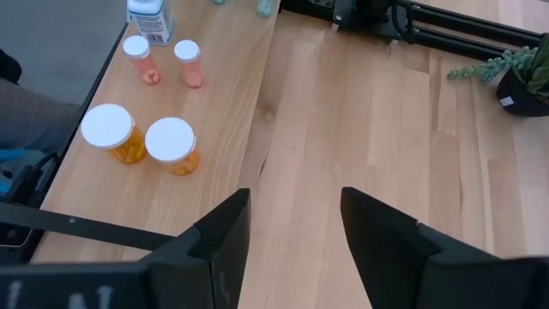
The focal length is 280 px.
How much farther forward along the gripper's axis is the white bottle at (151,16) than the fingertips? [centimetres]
Looks like 26.2 cm.
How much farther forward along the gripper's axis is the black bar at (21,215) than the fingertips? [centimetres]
Looks like 4.5 cm.
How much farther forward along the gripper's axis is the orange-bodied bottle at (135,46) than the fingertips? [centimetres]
Looks like 22.3 cm.
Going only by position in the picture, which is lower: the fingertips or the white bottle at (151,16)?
The fingertips are lower in the picture.
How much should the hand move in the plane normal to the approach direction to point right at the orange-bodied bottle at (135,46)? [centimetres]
Move the gripper 16.3 cm to the left and 5.7 cm up.
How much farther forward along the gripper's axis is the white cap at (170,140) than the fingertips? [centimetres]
Looks like 15.4 cm.
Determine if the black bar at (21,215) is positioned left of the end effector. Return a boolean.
True
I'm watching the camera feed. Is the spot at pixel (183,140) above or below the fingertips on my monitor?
The spot at pixel (183,140) appears above the fingertips in the photo.
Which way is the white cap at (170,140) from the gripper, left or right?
Easy: left.
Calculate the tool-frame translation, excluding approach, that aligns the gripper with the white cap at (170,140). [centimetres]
To line the gripper up with the white cap at (170,140) in its own frame, it should move 11.1 cm to the left and 2.7 cm down.
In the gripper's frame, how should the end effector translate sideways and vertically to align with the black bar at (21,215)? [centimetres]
Aligning the claw with the black bar at (21,215) in the gripper's frame takes 16.4 cm to the left and 3.9 cm down.
